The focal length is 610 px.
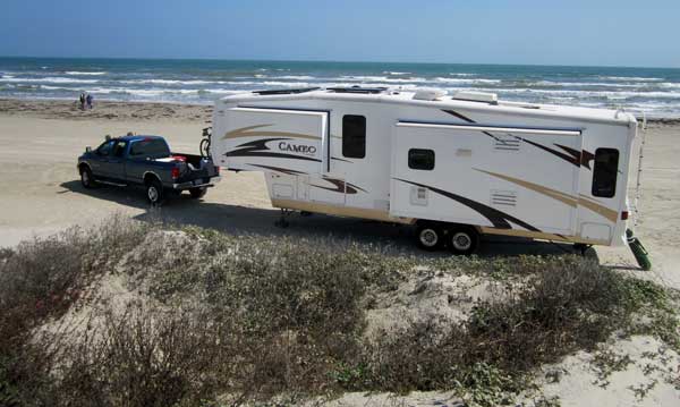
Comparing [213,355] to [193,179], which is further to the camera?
[193,179]

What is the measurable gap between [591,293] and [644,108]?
3844cm

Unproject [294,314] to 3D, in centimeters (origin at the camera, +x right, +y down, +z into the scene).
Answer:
(-59, 142, 774)

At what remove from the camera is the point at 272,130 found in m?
12.9

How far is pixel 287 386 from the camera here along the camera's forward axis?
19.3 ft

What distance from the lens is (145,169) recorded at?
15.4 m

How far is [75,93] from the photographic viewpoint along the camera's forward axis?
167 ft

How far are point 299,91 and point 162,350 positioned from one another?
28.7ft

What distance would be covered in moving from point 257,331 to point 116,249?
3415mm

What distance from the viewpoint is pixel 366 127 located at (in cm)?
1210

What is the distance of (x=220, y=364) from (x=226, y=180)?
41.2ft

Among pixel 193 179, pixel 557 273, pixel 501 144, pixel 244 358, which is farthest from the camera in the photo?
pixel 193 179

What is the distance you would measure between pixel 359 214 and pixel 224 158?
3497mm

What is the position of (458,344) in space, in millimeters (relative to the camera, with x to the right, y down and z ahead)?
(1291, 1532, 6609)

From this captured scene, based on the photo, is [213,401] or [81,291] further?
[81,291]

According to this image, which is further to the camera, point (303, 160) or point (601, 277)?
point (303, 160)

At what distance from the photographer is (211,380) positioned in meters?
5.80

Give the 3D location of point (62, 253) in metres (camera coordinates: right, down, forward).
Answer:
(-4.05, 0.73, 8.86)

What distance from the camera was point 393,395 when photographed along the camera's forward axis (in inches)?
229

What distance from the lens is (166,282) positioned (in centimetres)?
891

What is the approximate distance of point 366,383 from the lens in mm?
6082

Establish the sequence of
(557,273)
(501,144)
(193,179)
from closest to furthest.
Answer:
(557,273) < (501,144) < (193,179)

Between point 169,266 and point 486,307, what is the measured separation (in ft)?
15.9
